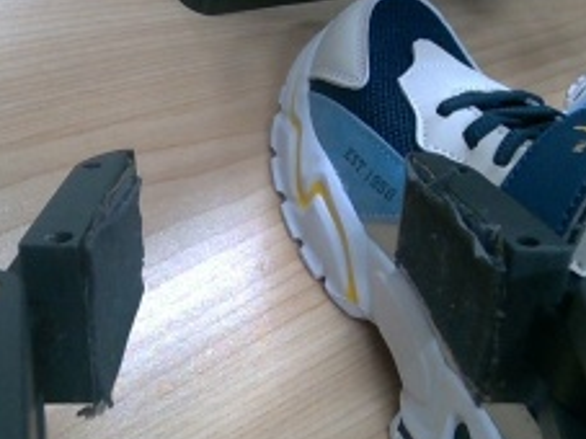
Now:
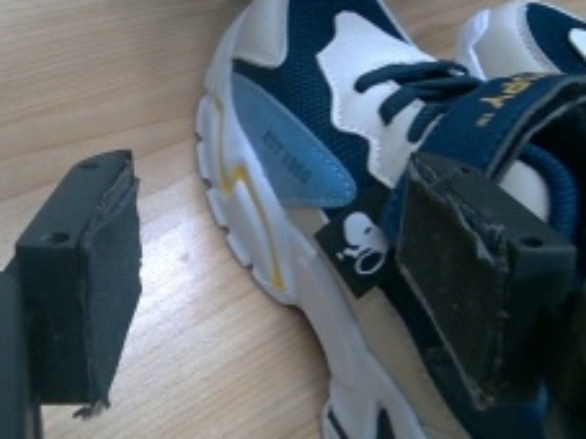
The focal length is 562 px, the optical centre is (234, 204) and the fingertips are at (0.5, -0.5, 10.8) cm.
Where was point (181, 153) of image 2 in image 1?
[256, 166]
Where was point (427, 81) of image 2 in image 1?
[505, 109]
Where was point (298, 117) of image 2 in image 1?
[382, 137]
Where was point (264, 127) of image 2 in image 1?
[346, 145]
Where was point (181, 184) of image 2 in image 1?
[256, 196]
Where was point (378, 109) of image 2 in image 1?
[462, 133]
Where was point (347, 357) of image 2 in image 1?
[423, 372]
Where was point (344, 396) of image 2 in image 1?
[417, 409]
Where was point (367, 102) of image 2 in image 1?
[451, 125]
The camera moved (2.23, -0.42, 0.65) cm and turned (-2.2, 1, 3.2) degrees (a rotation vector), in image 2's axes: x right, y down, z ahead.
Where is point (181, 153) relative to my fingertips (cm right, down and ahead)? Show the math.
In image 1: (256, 166)
Lens distortion: small
Without the rotation = (256, 166) rotated by (2.2, -1, -3.2) degrees = (243, 143)
Shift in x = 243 − 181 = 62 px
Pixels from centre = 243 − 234 = 9 px
Depth = (focal length × move right − pixels from centre × move ahead) ÷ shift = (562 × 2.23 − 9 × 0.65) ÷ 62 = (1253.26 − 5.85) ÷ 62 = 1247.41 ÷ 62 = 20.1 cm
Right of the camera = (x − centre x) × depth ÷ focal length = (181 − 234) × 20.1 ÷ 562 = -1.9 cm
Down from the camera = (y − centre y) × depth ÷ focal length = (153 − 204) × 20.1 ÷ 562 = -1.8 cm
Offset = (right, down, depth) − fingertips = (-1.9, -1.8, 20.1) − (0.5, -0.5, 10.8) = (-2.4, -1.3, 9.3) cm
Would the fingertips close on that exact spot? no
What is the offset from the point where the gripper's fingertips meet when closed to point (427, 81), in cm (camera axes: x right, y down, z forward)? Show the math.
In image 1: (505, 109)
Lens distortion: small
Without the rotation = (505, 109) rotated by (2.2, -1, -3.2) degrees = (489, 73)
Shift in x = 489 − 427 = 62 px
Pixels from centre = 489 − 234 = 255 px
Depth = (focal length × move right − pixels from centre × move ahead) ÷ shift = (562 × 2.23 − 255 × 0.65) ÷ 62 = (1253.26 − 165.75) ÷ 62 = 1087.51 ÷ 62 = 17.5 cm
Right of the camera = (x − centre x) × depth ÷ focal length = (427 − 234) × 17.5 ÷ 562 = 6.0 cm
Down from the camera = (y − centre y) × depth ÷ focal length = (81 − 204) × 17.5 ÷ 562 = -3.8 cm
Offset = (right, down, depth) − fingertips = (6.0, -3.8, 17.5) − (0.5, -0.5, 10.8) = (5.5, -3.3, 6.7) cm
Would the fingertips close on that exact spot? no
